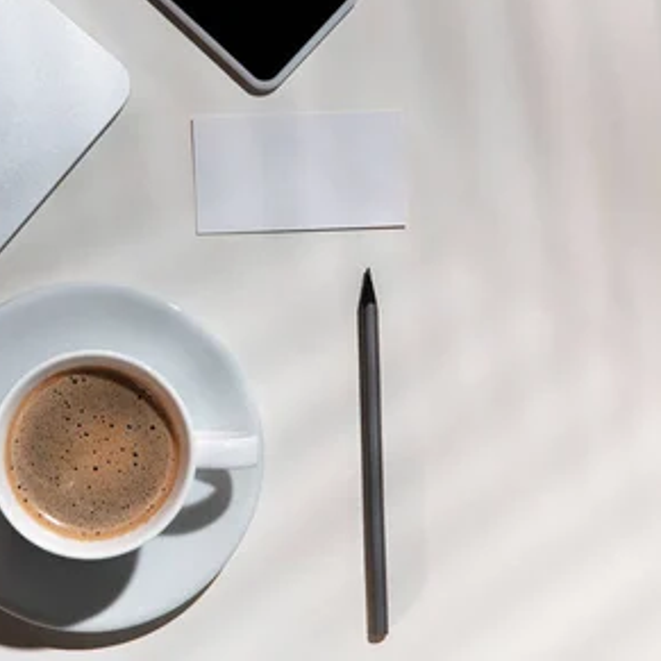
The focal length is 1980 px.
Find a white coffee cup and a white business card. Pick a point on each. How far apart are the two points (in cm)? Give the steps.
White coffee cup: at (182, 478), depth ≈ 79.4 cm
White business card: at (298, 171), depth ≈ 85.7 cm
Gap across the image ≈ 13.4 cm
Depth gap = 85.7 − 79.4 = 6.3 cm
Distance = √(gap across the image² + depth gap²) = √(13.4² + 6.3²) = 14.8 cm
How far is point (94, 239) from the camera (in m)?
0.853
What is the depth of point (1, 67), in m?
0.832
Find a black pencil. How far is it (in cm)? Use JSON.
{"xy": [371, 466], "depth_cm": 84.7}
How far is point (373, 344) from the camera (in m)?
0.851
